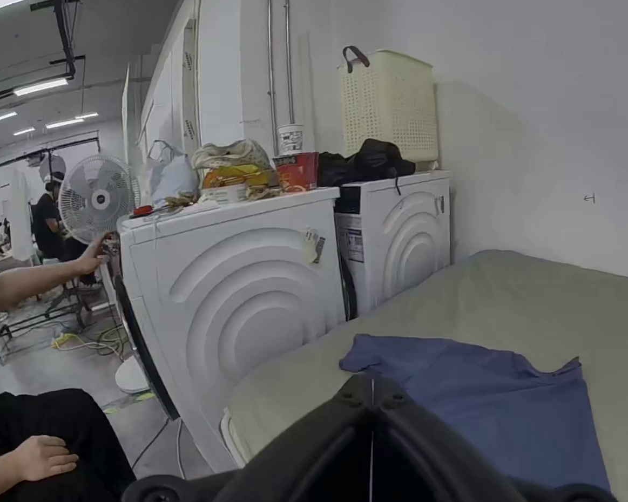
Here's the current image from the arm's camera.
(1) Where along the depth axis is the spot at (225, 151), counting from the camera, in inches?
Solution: I'd say 42.3 inches.
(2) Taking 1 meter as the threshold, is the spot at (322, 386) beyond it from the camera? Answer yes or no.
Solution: No
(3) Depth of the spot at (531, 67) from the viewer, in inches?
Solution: Roughly 33.8 inches from the viewpoint.
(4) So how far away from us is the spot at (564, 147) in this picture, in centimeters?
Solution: Roughly 85.2 centimeters.
